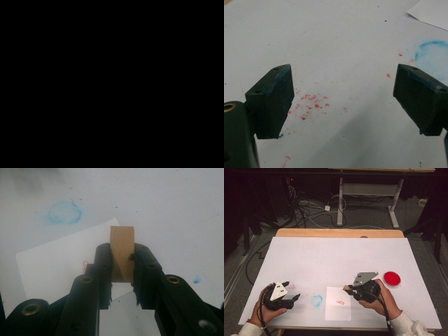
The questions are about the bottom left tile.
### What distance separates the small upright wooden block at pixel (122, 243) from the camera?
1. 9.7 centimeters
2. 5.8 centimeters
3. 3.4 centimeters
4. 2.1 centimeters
1

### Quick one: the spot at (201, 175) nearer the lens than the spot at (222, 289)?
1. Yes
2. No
2

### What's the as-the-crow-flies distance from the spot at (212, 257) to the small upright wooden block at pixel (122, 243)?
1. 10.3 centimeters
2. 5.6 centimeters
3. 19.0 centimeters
3

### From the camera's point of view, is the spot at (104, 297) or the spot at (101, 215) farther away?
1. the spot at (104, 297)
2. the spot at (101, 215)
2

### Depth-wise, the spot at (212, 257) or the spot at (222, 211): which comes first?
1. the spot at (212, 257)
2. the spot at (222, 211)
1

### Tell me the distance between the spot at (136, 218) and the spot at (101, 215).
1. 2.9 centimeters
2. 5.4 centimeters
2

